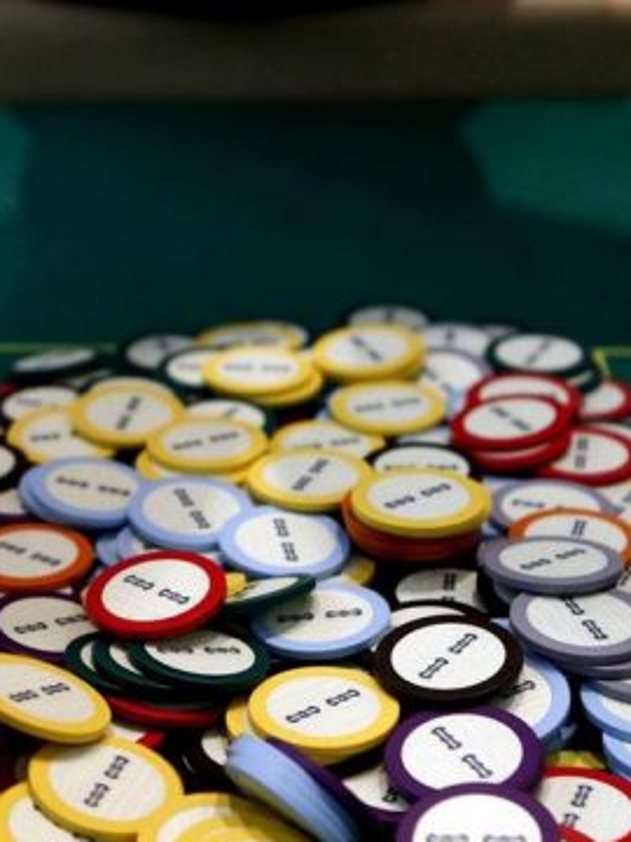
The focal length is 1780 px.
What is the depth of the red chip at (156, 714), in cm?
46.8
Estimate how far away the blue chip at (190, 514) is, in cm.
56.0
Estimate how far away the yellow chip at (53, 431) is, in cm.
61.3
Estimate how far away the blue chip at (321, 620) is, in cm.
50.3
